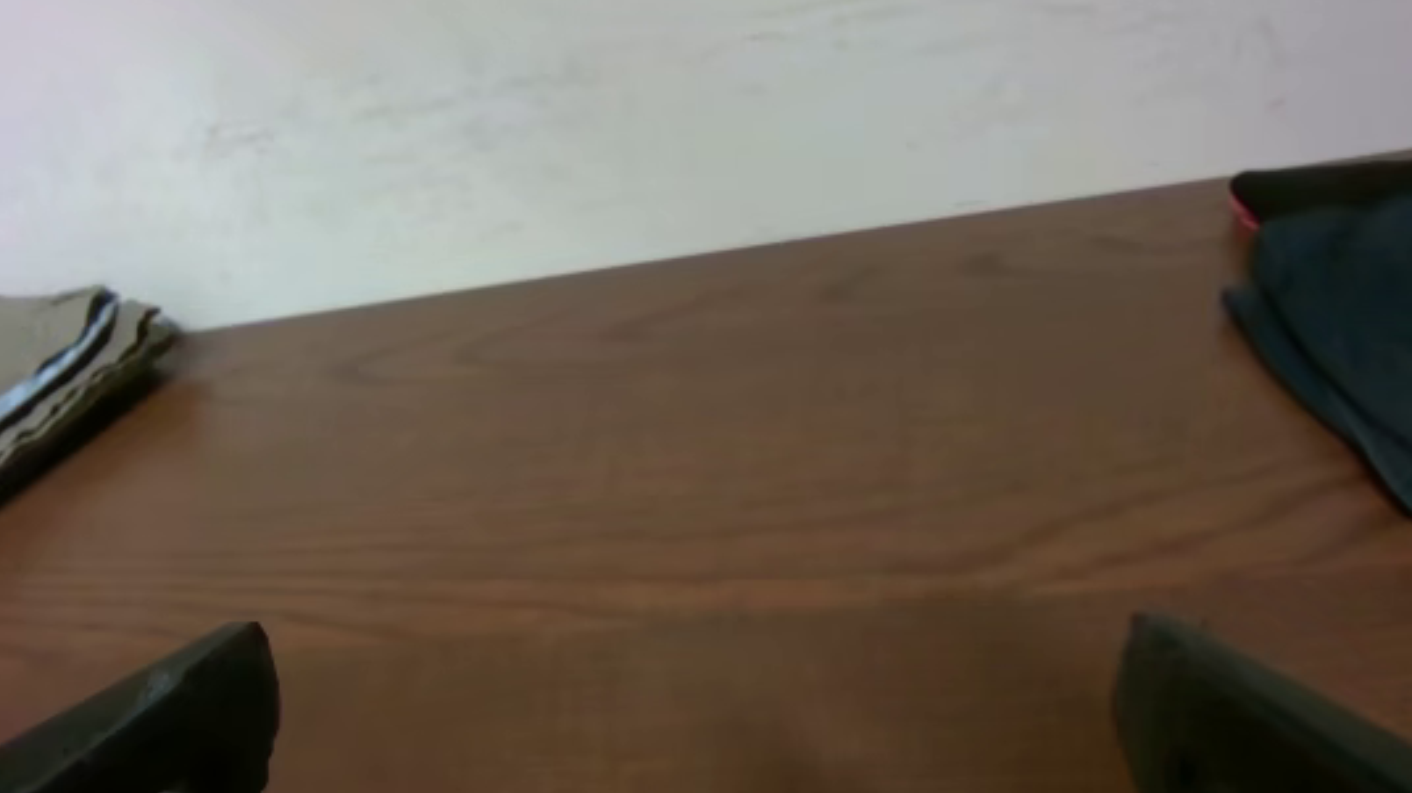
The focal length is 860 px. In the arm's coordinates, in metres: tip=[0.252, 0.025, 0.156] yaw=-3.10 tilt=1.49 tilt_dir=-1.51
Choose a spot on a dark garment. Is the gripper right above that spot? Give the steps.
Dark garment: pixel (1384, 309)
Going straight down, the gripper lands: below the picture
Gap right in the picture ≈ 0.288 m
Gap up in the picture ≈ 0.285 m
Picture right, in the arm's axes = (cos(yaw), sin(yaw)) = (cos(-3.10), sin(-3.10)) = (-0.999, -0.042)
Picture up, in the arm's axes = (-sin(yaw), cos(yaw)) = (0.042, -0.999)
Move = gap right × picture right + gap up × picture up = 0.288 × (-0.999, -0.042) + 0.285 × (0.042, -0.999) = (-0.276, -0.297) m
Goal = tip + move = (0.252, 0.025) + (-0.276, -0.297) = (-0.024, -0.272) m
Length of the move = √((-0.276)² + (-0.297)²) = 0.405 m
Lined up (within 0.02 m)? 0.405 ≥ 0.02, so no
